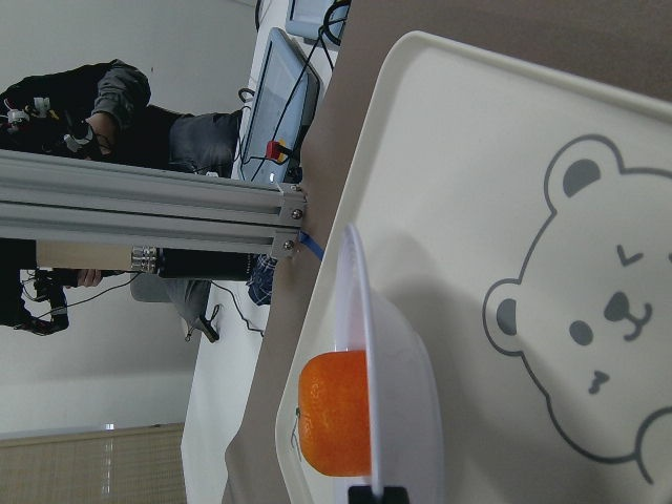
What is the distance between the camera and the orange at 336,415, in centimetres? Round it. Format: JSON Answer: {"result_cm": 21}
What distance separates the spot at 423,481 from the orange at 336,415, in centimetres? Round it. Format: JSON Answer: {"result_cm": 5}
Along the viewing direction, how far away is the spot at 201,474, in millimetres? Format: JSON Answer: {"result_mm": 1268}
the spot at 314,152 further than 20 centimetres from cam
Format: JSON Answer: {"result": true}
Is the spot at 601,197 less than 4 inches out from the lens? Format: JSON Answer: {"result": false}
